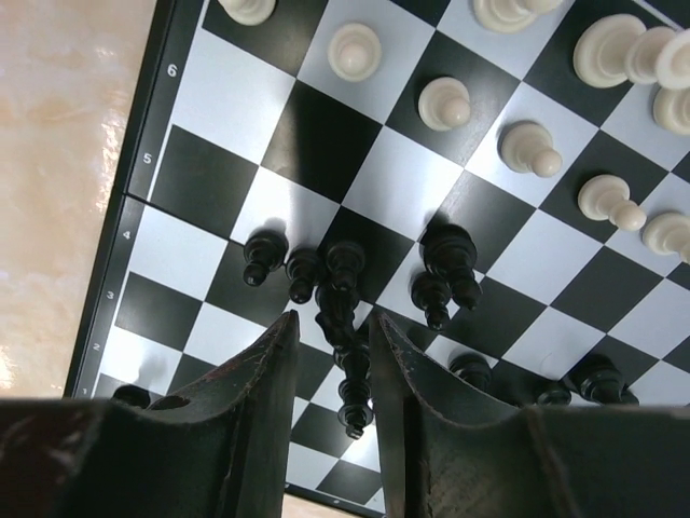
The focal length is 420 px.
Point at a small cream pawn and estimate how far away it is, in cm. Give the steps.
Position in the image: (666, 232)
Edges: (666, 214), (666, 254)
Apparent span = 254 - 214 = 40 px
Physical span ≈ 1.4 cm
Distance = focal length × physical span / apparent span = 420 × 1.4 / 40 = 14.7 cm
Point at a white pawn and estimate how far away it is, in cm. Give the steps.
Position in the image: (605, 194)
Edges: (580, 190), (642, 210)
Apparent span = √((642 - 580)² + (210 - 190)²) = 65 px
Physical span ≈ 2.2 cm
Distance = focal length × physical span / apparent span = 420 × 2.2 / 65 = 14.2 cm
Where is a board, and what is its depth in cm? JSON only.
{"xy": [248, 139], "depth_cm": 14.2}
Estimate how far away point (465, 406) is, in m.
0.071
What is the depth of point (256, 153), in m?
0.144
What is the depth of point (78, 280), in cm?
19.1
